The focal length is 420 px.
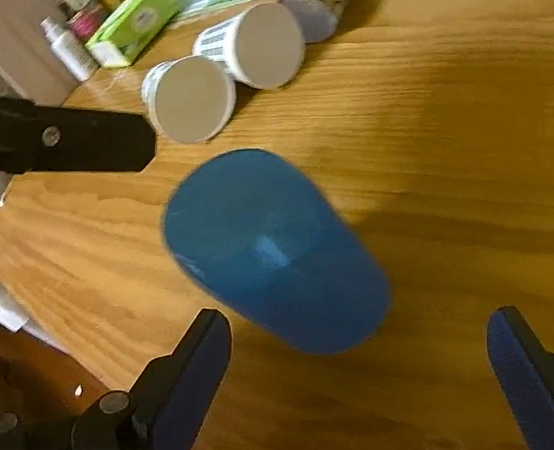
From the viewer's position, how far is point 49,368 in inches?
65.80

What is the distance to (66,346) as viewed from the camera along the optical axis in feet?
1.053

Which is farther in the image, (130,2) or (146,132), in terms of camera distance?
(130,2)

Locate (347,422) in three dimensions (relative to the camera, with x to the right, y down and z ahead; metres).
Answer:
(0.030, 0.095, 0.185)

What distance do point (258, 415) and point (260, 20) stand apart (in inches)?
10.91

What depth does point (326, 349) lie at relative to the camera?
19.8 centimetres

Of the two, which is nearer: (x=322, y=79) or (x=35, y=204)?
(x=322, y=79)

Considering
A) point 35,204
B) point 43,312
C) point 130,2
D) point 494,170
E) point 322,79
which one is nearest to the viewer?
point 494,170

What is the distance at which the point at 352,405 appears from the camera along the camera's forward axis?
0.619ft

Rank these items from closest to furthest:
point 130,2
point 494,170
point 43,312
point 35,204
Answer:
point 494,170 → point 43,312 → point 35,204 → point 130,2

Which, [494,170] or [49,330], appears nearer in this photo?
[494,170]

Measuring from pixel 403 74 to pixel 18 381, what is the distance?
227.5 centimetres

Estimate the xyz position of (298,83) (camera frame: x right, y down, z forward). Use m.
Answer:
(0.015, -0.115, 0.332)

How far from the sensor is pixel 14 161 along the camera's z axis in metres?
0.081

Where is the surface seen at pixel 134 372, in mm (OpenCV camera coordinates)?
(-101, 100, 268)

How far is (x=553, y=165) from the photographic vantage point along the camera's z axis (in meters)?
0.191

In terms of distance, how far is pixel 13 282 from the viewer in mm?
431

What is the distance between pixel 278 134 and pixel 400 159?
0.335ft

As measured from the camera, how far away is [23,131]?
0.080 m

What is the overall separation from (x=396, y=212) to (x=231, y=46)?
0.591 feet

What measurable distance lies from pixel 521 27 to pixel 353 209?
190 mm

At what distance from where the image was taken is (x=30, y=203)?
0.507m

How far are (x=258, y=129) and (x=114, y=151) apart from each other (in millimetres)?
224
